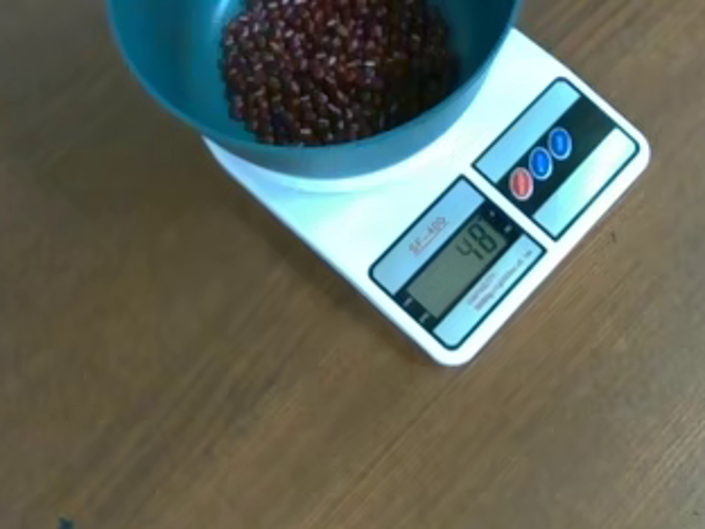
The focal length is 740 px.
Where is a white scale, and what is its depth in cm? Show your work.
Location: (448, 229)
Edges: (329, 264), (531, 42)
Size in pixels = √((531 - 329)² + (264 - 42)²) = 300 px
Actual size ≈ 15.3 cm
Depth = focal length · actual size / size in pixels = 740 · 15.3 / 300 = 37.7 cm
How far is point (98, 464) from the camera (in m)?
0.345
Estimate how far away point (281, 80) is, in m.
0.344
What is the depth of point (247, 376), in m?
0.354
